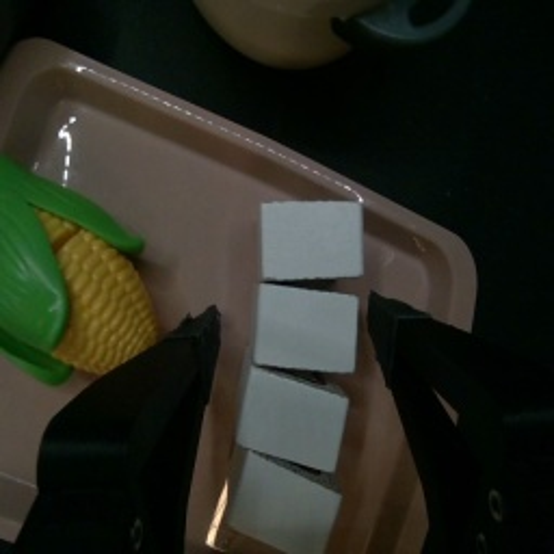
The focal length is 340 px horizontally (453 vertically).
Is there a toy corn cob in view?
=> Yes, there is
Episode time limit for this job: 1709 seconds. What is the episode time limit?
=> 1709 seconds
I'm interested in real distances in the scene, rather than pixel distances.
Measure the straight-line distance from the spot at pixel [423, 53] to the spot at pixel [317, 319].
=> 0.122 metres
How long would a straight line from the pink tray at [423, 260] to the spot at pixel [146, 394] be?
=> 0.136 metres
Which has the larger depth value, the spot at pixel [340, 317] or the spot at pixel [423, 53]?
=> the spot at pixel [423, 53]
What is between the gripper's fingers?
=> White rectangular blocks
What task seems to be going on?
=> The gripper seems to be reaching to pick up or arrange items on a tray.
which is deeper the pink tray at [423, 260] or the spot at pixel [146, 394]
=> the pink tray at [423, 260]
